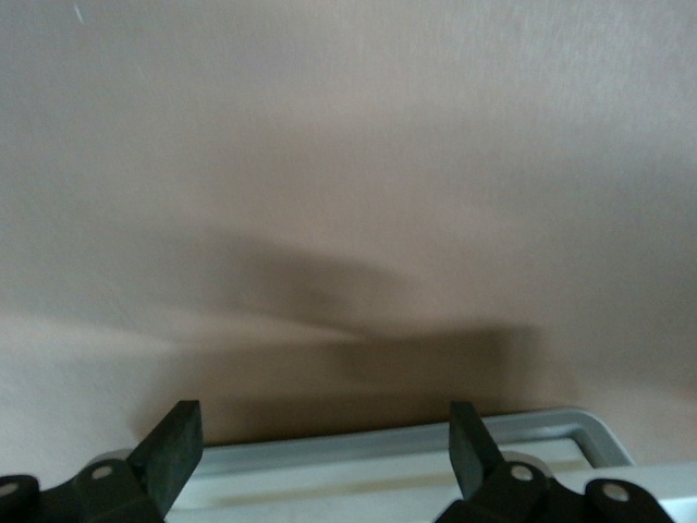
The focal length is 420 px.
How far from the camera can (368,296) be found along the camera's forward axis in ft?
0.652

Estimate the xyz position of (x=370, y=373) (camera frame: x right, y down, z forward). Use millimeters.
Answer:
(10, 56, 223)

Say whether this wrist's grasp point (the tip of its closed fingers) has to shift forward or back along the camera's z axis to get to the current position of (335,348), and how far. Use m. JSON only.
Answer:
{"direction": "forward", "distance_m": 0.050}

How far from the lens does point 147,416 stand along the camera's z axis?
23.5cm

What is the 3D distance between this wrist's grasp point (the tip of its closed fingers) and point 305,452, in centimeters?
8.5

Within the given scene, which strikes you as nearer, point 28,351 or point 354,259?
point 354,259

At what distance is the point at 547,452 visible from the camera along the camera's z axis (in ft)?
0.746

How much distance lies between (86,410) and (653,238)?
0.984 feet

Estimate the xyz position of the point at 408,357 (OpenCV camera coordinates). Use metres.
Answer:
(0.029, 0.047, 0.218)

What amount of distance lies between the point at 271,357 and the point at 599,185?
0.170 metres

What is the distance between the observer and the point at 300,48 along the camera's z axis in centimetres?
14.7

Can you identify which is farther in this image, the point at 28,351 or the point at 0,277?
the point at 28,351

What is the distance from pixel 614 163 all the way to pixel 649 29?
47mm

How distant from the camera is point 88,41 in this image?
144 mm

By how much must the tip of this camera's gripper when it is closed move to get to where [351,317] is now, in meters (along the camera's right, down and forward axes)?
(0.010, -0.037, 0.040)

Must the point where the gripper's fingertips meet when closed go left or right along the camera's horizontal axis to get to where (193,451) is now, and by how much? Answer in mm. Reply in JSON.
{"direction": "left", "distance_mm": 44}

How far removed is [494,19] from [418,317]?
0.417ft

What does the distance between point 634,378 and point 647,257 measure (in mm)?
79

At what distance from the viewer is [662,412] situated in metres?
0.244

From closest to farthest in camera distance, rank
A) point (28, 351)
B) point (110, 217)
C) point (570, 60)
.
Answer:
point (570, 60)
point (110, 217)
point (28, 351)

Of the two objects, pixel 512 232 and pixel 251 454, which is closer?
pixel 512 232

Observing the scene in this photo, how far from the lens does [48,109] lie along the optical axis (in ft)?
0.508

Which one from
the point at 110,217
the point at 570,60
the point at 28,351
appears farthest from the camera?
the point at 28,351

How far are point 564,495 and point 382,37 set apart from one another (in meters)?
0.148

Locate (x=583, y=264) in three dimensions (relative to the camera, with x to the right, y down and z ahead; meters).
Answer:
(0.106, -0.001, 0.193)

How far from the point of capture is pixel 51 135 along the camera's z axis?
15.9 cm

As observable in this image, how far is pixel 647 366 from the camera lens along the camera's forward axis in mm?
226
